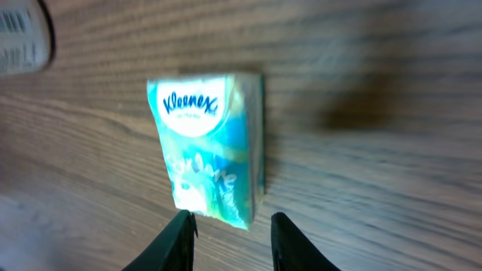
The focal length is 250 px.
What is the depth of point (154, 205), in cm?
19.7
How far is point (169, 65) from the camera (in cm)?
14.0
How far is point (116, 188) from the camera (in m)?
0.212
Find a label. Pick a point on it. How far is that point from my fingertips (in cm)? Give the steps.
Where the fingertips would meet: at (238, 224), depth ≈ 9.5 cm
Label: at (191, 100), depth ≈ 10.6 cm
Ahead = object depth − fingertip depth = 10.6 − 9.5 = 1.1 cm
Right of the fingertips ≈ -2.0 cm
Down from the fingertips ≈ -5.0 cm
Total distance = √(ahead² + right² + down²) = √(1.1² + (-2.0)² + (-5.0)²) = 5.5 cm
